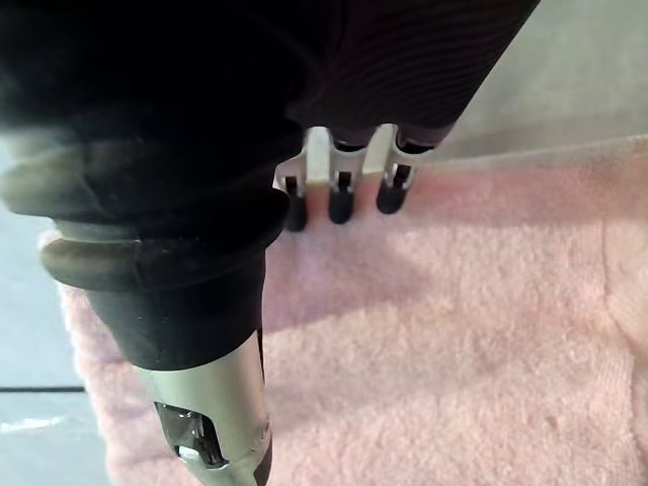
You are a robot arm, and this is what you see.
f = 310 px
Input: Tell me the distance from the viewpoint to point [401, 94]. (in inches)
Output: about 3.0in
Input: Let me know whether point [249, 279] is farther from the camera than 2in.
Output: yes
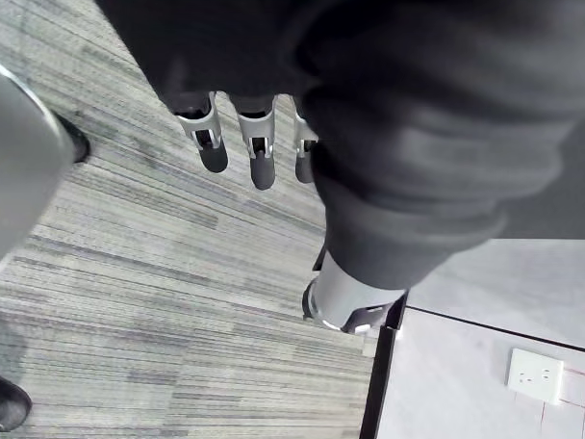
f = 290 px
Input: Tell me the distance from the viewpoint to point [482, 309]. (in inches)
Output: about 26.3in
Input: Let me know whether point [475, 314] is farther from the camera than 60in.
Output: no
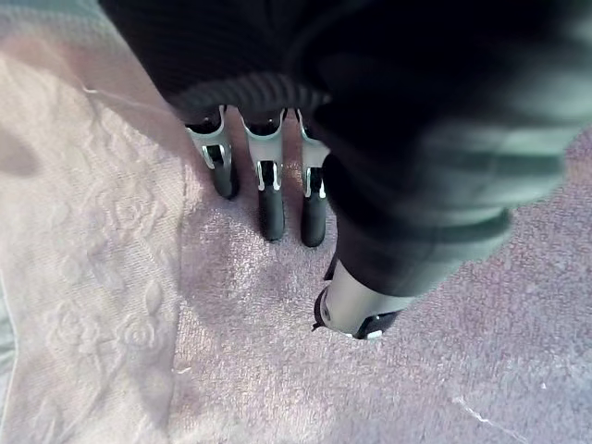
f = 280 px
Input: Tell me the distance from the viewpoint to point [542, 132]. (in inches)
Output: about 1.8in
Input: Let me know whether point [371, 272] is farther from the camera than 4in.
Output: no
